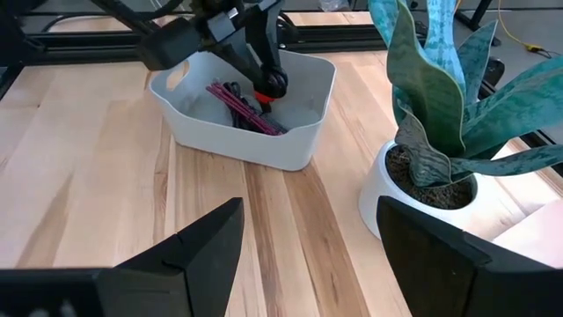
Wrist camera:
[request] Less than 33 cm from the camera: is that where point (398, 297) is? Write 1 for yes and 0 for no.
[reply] 1
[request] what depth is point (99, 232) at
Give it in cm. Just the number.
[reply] 27.7
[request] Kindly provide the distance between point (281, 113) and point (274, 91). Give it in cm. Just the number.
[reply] 9.2
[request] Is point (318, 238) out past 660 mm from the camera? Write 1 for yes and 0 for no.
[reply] 0
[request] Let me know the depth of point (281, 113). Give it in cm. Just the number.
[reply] 41.1
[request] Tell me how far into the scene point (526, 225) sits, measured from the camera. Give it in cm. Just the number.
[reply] 30.3
